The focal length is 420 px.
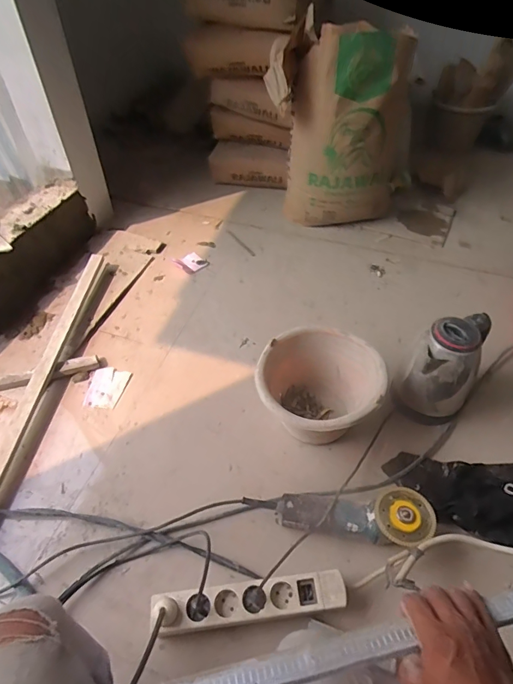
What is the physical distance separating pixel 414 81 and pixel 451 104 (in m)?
0.18

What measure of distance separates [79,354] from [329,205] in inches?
33.43

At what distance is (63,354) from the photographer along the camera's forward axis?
3.392 feet

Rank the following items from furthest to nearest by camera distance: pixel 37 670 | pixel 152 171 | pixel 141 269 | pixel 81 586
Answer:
pixel 152 171
pixel 141 269
pixel 81 586
pixel 37 670

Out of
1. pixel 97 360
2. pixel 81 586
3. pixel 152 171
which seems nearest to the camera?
pixel 81 586

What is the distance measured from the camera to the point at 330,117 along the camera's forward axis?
112.6cm

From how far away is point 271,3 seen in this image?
3.825ft

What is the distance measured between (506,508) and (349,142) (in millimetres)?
969

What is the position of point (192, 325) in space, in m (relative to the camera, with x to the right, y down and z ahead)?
(-0.171, -0.045, 1.126)

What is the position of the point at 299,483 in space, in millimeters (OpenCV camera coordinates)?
(89, 288, 854)

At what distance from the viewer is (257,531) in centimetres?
78.0

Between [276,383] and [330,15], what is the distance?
1329 mm

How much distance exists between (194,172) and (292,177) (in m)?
0.41

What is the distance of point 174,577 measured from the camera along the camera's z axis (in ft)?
2.39

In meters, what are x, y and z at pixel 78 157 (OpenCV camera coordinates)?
(-0.537, -0.555, 1.259)

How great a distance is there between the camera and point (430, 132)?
1700mm

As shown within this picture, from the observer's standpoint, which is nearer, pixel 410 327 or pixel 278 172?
pixel 410 327

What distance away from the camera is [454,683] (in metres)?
0.34

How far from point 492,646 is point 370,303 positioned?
2.981ft

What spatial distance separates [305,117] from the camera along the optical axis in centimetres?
116.6

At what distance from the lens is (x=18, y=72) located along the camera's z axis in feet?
3.59

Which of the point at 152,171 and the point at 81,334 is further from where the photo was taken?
the point at 152,171

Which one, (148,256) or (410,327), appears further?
(148,256)
